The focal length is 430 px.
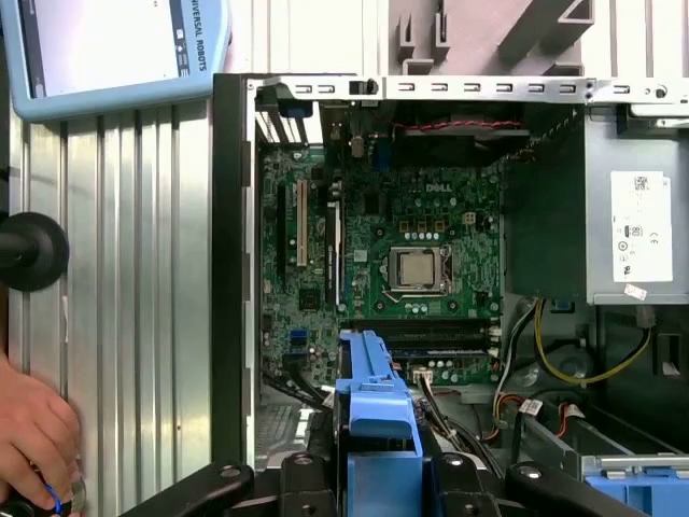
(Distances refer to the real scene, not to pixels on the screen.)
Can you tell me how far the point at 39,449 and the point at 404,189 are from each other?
0.43 m

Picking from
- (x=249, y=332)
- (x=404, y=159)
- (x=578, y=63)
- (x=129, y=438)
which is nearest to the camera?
(x=249, y=332)

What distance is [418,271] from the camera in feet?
1.42

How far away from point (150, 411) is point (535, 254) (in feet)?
1.37

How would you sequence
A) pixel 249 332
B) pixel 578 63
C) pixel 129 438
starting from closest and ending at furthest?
pixel 249 332 → pixel 578 63 → pixel 129 438

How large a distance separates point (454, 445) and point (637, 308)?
0.653ft

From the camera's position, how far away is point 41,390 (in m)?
0.43

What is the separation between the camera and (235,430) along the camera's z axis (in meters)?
0.28

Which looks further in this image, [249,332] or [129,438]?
[129,438]

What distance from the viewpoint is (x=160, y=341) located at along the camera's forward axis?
1.480 feet

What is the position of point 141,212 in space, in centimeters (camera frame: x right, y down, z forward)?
(-21.7, -5.4, 45.3)

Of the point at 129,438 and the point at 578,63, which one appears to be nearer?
the point at 578,63

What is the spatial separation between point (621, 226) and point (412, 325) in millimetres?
204

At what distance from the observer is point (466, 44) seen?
1.472 ft

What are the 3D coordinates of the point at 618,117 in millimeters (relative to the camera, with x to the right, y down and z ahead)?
(193, -102, 296)

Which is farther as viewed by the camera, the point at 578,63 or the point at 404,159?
the point at 578,63

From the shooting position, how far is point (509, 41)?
1.399ft

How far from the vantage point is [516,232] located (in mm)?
422

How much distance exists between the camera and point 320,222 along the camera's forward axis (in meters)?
0.43

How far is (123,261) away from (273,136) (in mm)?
212

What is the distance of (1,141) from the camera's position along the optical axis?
0.45 m

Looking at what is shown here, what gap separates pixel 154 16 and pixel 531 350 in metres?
0.51

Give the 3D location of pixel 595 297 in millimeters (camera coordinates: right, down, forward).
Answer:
(176, 24, 297)
